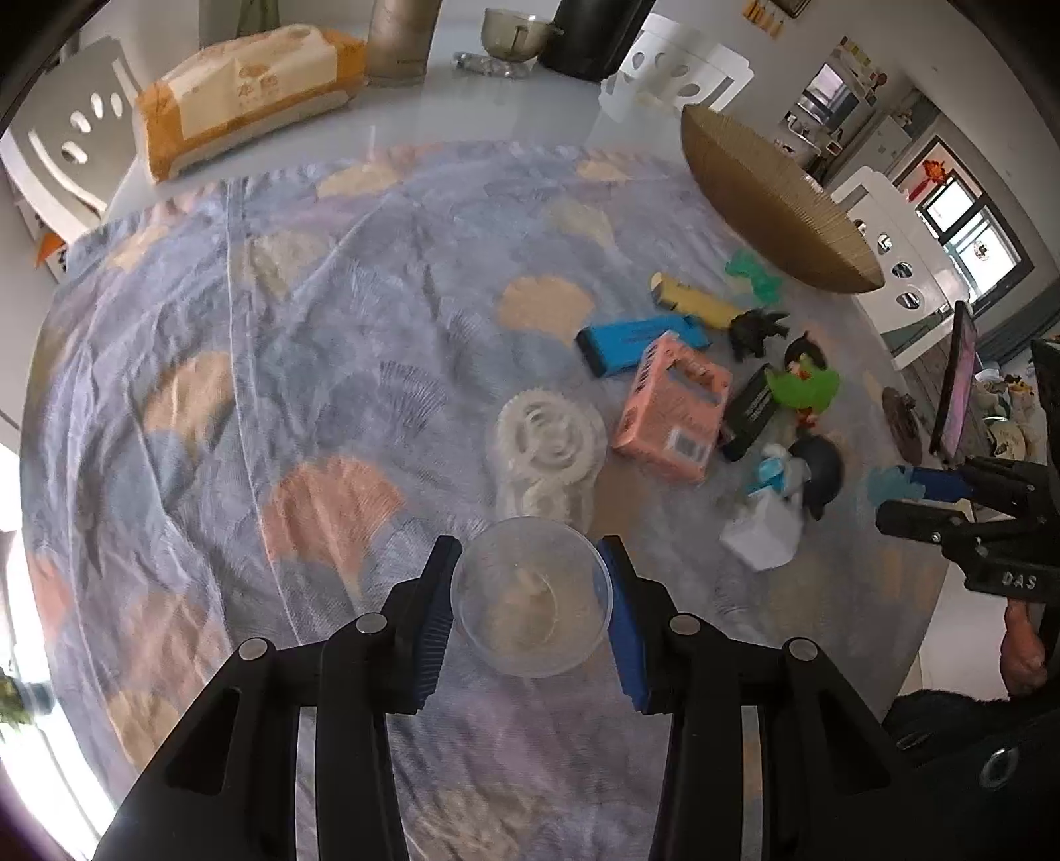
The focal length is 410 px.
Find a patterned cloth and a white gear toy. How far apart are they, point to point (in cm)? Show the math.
Patterned cloth: pixel (265, 331), depth ≈ 14.6 cm
White gear toy: pixel (546, 450), depth ≈ 15.4 cm
Gap in the image plane ≈ 13.1 cm
Depth gap = 15.4 - 14.6 = 0.8 cm
Distance = sqrt(gap in the image plane^2 + depth gap^2) = sqrt(13.1^2 + 0.8^2) = 13.1 cm
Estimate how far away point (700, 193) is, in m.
0.321
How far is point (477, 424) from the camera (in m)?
0.160
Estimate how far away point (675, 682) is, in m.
0.060
